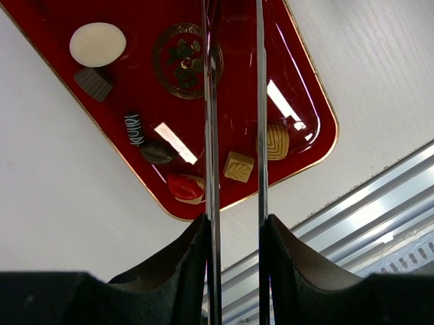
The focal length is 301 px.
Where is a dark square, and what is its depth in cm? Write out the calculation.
Position in the image: (93, 82)
Opposite edges: (85, 91), (102, 73)
Size in pixels = √((102 − 85)² + (91 − 73)²) = 25 px
Physical size ≈ 1.9 cm
Depth = focal length × physical size ÷ size in pixels = 301 × 1.9 ÷ 25 = 22.9 cm
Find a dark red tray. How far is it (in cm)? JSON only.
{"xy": [300, 99], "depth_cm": 24.7}
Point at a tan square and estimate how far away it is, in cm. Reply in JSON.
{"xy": [238, 167], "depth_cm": 26.1}
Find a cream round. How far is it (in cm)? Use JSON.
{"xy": [98, 43], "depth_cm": 21.1}
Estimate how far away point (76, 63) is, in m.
0.23
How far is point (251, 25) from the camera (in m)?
0.22
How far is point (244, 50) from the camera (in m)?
0.23
